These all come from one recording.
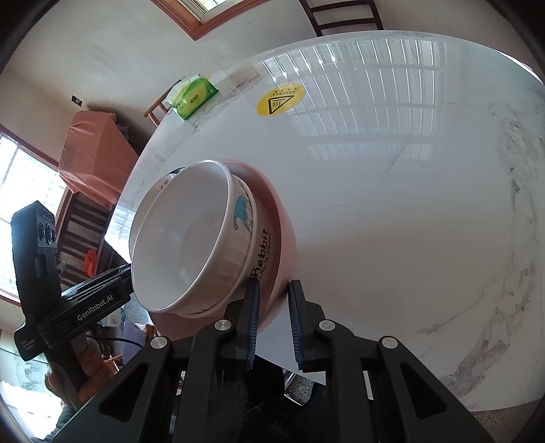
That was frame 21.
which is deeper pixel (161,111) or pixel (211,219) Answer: Pixel (161,111).
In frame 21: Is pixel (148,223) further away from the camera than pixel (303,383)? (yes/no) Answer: No.
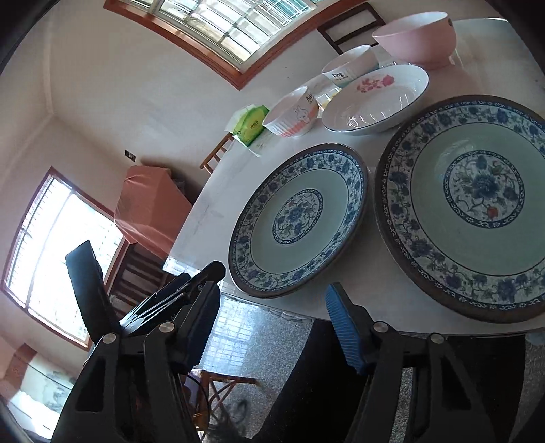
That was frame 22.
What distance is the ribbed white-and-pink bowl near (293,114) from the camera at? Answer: 0.295m.
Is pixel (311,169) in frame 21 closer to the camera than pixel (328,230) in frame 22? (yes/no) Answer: No.
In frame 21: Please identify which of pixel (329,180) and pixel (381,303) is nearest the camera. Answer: Pixel (381,303).
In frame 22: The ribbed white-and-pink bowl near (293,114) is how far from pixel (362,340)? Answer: 0.323m.
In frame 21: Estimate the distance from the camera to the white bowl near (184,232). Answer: 0.171m.
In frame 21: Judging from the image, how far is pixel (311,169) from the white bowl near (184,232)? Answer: 0.160m.
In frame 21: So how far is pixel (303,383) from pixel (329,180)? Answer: 0.874m.
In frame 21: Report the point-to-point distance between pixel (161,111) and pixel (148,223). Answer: 1.771m.
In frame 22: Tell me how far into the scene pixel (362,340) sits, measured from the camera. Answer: 0.066m.
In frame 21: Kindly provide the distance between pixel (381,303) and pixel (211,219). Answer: 0.162m.
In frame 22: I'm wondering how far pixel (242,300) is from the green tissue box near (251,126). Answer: 0.505m.
